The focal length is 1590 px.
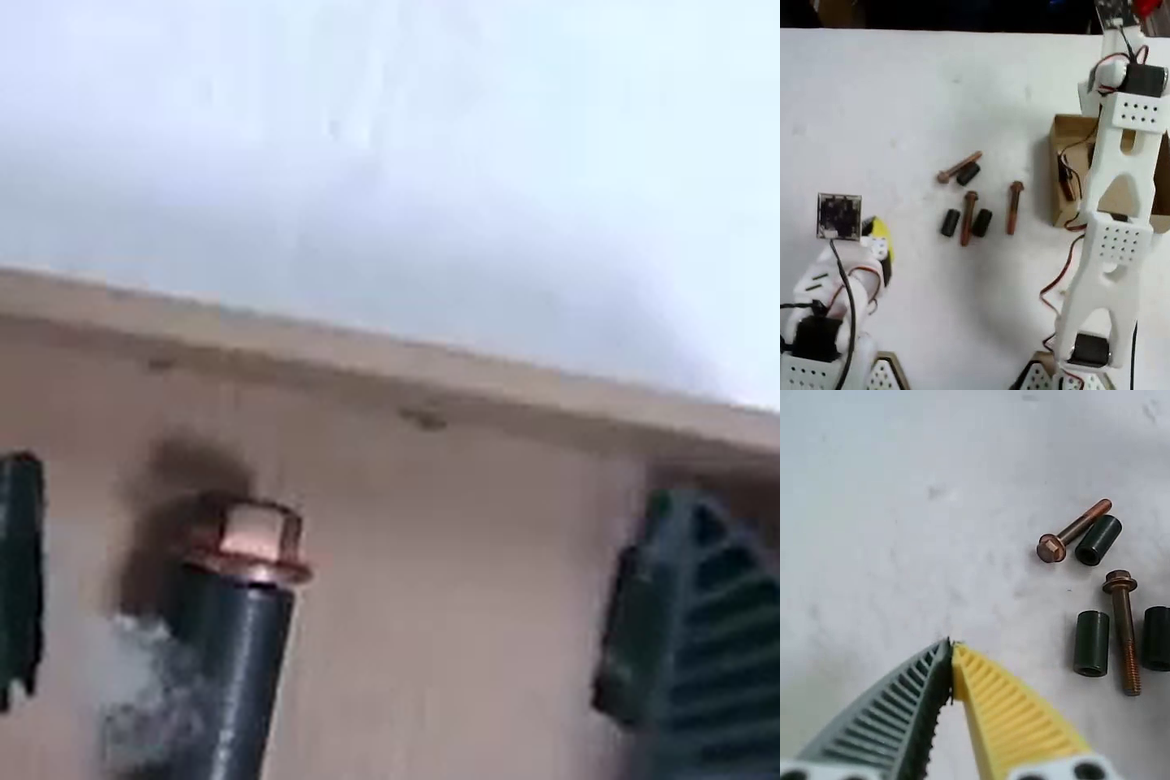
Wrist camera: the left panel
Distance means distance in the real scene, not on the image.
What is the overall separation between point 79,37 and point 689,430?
10.5 centimetres

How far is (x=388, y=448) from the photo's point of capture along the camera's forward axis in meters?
0.248

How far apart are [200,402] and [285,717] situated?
0.048 metres

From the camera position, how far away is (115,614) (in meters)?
0.236

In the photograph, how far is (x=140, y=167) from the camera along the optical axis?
237 mm

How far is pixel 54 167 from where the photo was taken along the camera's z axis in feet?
0.766

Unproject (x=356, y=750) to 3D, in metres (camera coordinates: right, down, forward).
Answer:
(-0.006, 0.053, 0.247)

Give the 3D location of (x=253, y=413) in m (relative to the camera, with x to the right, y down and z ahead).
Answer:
(-0.020, 0.004, 0.241)

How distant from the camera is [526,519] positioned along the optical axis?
254mm

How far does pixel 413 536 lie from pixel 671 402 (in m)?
0.062

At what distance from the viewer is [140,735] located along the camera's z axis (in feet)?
0.779

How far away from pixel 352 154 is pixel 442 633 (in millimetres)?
74

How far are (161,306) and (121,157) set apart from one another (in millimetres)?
63

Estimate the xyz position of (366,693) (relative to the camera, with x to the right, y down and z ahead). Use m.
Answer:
(-0.004, 0.045, 0.248)

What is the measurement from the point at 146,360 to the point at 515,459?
2.38 inches

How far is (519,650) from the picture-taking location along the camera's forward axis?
0.834ft

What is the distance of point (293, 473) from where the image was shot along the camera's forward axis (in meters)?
0.243

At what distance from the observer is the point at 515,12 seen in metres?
0.253
